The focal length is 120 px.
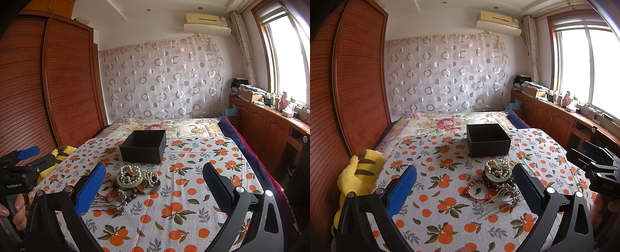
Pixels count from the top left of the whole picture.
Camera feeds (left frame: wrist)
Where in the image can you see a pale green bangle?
(120, 181)

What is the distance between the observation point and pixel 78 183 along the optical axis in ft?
0.231

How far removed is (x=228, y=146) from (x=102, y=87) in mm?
2484

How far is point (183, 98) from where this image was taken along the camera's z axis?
6.866 feet

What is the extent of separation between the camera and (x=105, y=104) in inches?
92.94

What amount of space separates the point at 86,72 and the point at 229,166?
1499mm

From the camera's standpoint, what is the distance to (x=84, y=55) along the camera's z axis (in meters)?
0.996

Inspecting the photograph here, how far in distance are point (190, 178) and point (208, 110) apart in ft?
6.775

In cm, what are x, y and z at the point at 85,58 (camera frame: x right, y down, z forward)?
(-79.4, -83.3, 103.0)

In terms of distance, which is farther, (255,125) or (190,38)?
(190,38)

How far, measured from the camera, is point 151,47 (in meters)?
1.799

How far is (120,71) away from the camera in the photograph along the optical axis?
6.754 feet

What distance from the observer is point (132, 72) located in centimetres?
203.6

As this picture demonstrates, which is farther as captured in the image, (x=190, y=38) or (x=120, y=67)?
(x=120, y=67)

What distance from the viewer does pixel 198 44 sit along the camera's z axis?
1631mm

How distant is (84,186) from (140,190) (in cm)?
21.0

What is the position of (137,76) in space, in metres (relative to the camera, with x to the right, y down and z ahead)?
(-0.328, -1.010, 2.060)
